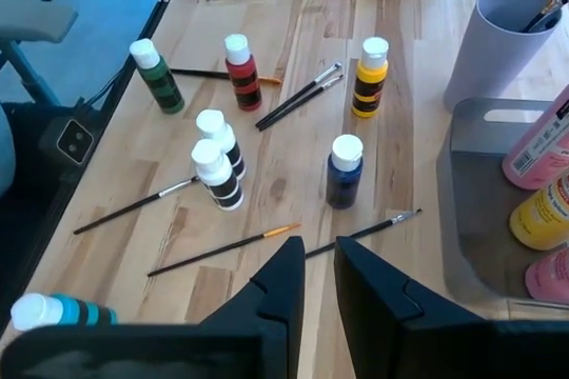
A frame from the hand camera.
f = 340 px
Scanning the photo from right to left, which object comes up first: the small white-capped bottle at x=215, y=173 or the purple cup?
(a) the small white-capped bottle
(b) the purple cup
b

Should the camera swing right or left to bring the purple cup toward the centre of the view?
(a) right
(b) left
a

Cropping in from just one edge, from which edge, bottom or top, would the small white-capped bottle at x=215, y=173 survive longer than the purple cup?
(a) bottom
(b) top
b

